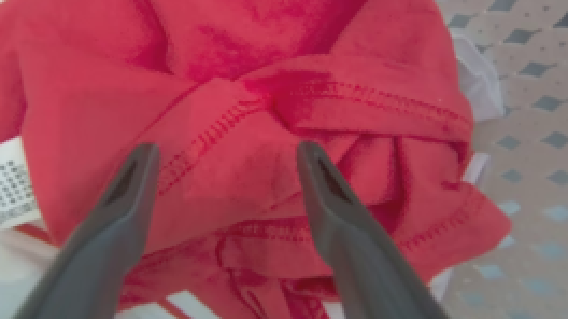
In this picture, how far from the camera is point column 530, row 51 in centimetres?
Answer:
12.1
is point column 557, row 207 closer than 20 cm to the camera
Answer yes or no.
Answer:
Yes
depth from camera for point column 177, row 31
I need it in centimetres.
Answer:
12.7
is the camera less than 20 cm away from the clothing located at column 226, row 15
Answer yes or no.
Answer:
Yes
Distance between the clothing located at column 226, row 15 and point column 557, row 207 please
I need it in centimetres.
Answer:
12.8
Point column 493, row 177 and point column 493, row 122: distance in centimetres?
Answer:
2.0
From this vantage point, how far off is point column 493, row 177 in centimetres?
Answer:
14.4
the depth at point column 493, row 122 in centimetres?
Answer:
14.3
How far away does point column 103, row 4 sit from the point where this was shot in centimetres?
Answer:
12.6
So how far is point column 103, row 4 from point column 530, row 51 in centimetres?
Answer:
14.6
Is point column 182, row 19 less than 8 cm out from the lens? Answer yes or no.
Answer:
No
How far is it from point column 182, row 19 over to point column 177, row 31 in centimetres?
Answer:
0.5
